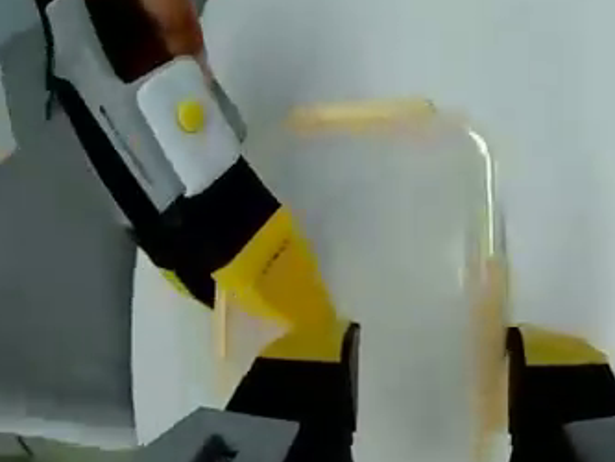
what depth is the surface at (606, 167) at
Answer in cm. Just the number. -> 15.8
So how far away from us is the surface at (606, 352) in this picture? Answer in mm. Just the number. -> 147
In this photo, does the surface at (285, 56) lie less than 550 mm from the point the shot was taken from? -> yes
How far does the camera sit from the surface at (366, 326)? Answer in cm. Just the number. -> 20.9
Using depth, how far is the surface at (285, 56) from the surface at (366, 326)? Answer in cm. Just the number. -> 20.0
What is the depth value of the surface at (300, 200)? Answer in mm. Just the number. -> 243
